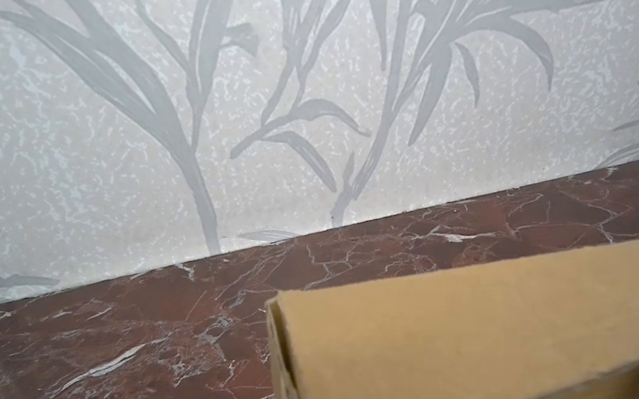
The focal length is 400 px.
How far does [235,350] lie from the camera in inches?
16.22

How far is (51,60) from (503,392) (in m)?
0.610

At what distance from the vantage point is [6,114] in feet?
1.717

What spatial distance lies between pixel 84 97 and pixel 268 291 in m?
0.339

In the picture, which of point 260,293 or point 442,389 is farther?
point 260,293

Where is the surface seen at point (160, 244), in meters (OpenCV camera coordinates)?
(-0.251, 0.068, 0.620)

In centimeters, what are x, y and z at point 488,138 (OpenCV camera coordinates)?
(27.4, -8.8, 68.2)

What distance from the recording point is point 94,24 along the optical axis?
51.6 cm

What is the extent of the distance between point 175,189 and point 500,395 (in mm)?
588

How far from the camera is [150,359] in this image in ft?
1.362

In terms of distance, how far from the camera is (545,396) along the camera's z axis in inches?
2.79

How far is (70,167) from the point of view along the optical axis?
56.0cm

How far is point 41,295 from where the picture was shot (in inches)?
22.13

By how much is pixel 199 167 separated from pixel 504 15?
492mm

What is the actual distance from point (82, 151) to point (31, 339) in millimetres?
241

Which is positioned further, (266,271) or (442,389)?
(266,271)

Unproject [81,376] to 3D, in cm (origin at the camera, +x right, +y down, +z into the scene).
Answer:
(-25.7, 17.9, 40.6)

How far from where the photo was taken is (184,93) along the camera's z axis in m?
0.564

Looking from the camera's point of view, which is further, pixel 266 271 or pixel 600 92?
pixel 600 92

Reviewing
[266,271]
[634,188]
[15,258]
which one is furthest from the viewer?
[634,188]

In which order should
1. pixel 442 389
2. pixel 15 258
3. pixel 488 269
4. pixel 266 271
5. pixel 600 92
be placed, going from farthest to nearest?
1. pixel 600 92
2. pixel 15 258
3. pixel 266 271
4. pixel 488 269
5. pixel 442 389

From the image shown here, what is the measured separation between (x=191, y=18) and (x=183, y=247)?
0.997 feet

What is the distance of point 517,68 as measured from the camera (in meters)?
0.656
